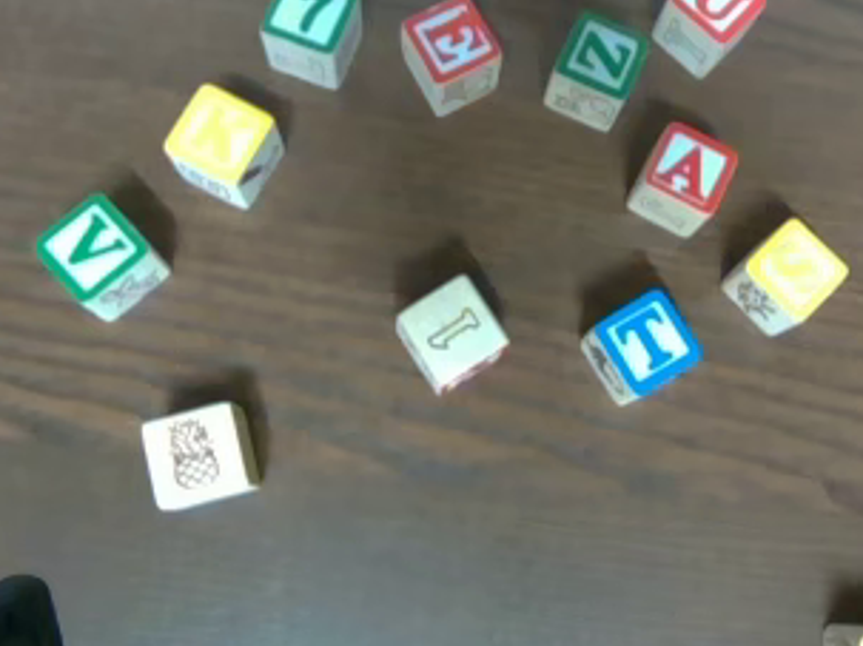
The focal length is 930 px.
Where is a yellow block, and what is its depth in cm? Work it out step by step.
Location: (223, 129)
Endpoints: (183, 115), (253, 153)
Apparent span = √((253 − 183)² + (153 − 115)²) = 80 px
Actual span ≈ 2.9 cm
Distance = focal length × actual span ÷ apparent span = 930 × 2.9 ÷ 80 = 33.7 cm
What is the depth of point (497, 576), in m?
0.342
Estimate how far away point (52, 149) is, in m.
0.361
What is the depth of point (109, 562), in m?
0.330
